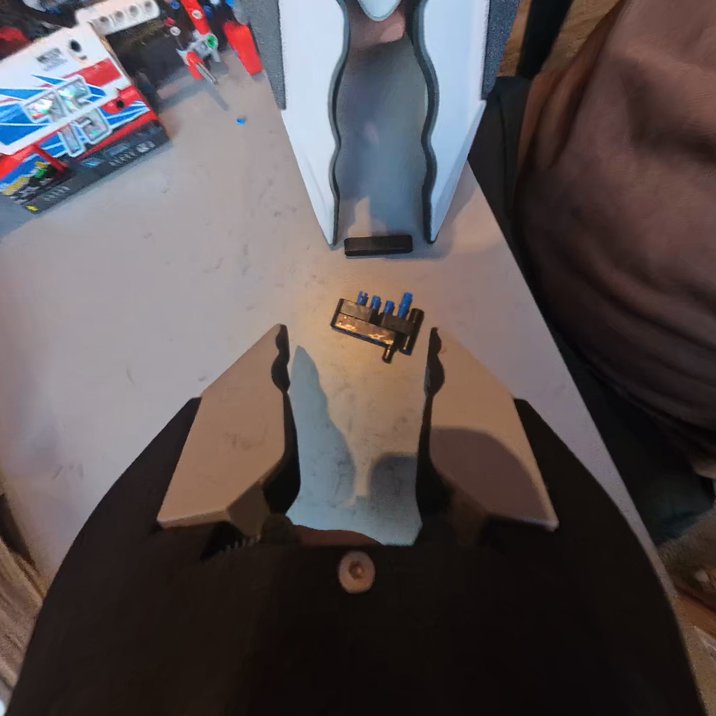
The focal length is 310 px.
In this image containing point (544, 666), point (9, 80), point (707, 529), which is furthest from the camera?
point (707, 529)

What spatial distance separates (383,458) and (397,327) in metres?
0.072

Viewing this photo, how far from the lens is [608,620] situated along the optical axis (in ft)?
0.157

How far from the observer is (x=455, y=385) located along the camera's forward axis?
0.311ft

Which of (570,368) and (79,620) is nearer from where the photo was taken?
(79,620)

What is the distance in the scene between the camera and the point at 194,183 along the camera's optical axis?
0.634 feet

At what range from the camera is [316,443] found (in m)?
0.169

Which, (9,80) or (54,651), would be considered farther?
(9,80)

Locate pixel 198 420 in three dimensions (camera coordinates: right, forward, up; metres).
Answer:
(-0.043, 0.083, -0.017)

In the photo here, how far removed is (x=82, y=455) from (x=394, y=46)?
31.3cm

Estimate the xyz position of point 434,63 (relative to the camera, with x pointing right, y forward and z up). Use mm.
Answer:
(31, 123, 119)

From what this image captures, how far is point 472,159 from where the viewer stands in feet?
0.912

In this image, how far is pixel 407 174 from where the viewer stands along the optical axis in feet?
0.616

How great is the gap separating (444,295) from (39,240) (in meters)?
0.251

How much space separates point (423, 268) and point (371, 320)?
0.146ft

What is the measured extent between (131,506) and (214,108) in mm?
240

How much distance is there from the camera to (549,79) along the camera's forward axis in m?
0.270

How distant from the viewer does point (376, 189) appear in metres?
0.187

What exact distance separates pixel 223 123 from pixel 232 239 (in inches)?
3.19

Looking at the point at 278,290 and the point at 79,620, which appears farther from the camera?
the point at 278,290

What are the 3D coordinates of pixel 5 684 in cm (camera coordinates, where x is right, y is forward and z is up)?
(-15.1, 13.5, -14.0)

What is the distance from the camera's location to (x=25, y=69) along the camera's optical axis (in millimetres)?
153

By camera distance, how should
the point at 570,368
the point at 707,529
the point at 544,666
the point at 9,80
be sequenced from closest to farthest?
the point at 544,666, the point at 9,80, the point at 570,368, the point at 707,529
